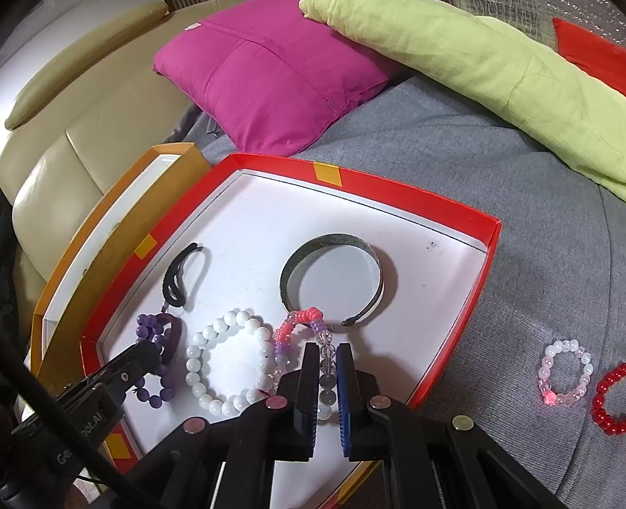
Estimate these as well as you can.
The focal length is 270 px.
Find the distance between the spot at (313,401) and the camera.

7.3 cm or so.

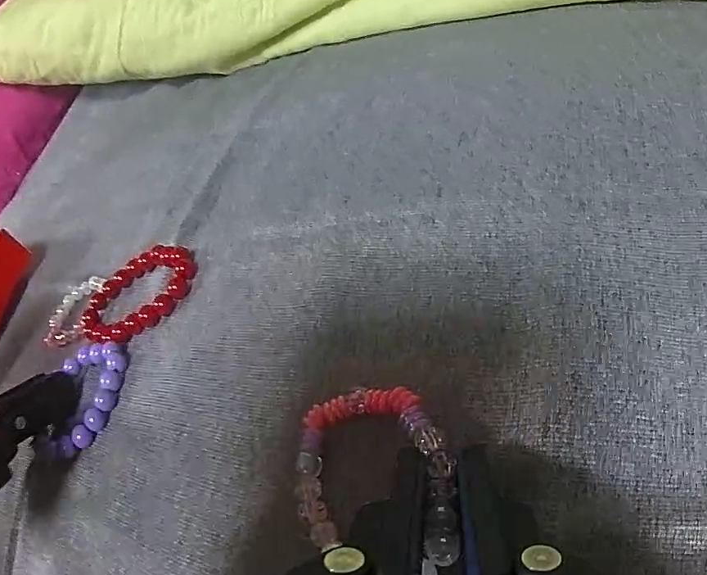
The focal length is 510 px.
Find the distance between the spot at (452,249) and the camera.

16.7 cm or so.

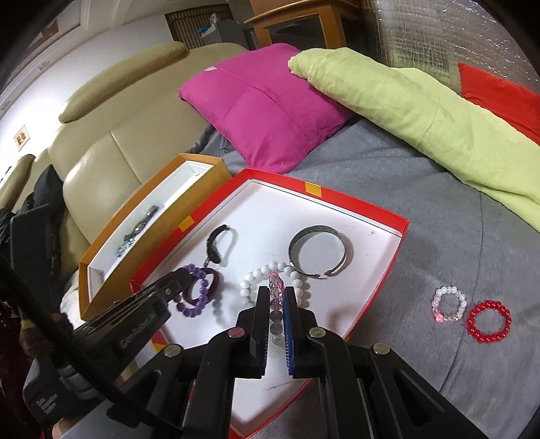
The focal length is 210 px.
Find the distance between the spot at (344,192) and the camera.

27.7 cm or so.

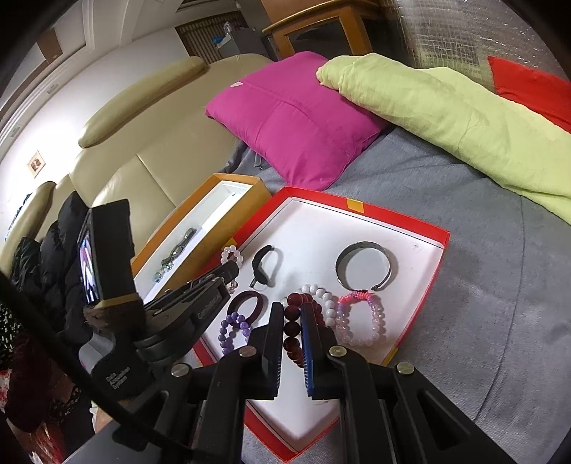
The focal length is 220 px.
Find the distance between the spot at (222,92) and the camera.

41.5 cm or so.

